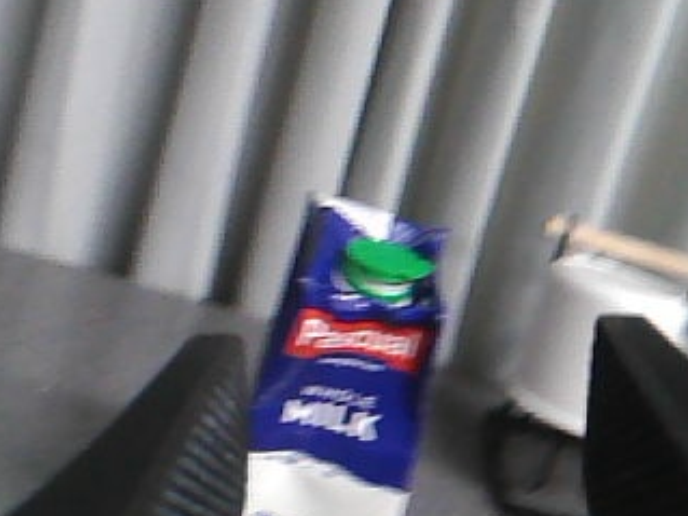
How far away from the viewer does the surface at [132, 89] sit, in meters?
It's roughly 0.821 meters from the lens.
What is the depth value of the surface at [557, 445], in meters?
It's 0.749 meters away.
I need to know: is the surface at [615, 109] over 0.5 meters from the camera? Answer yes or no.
yes
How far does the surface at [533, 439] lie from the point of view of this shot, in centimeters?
Roughly 75.9 centimeters.
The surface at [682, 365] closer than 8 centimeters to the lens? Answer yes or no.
no
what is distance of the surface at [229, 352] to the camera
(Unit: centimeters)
Estimated at 11.4 centimeters.
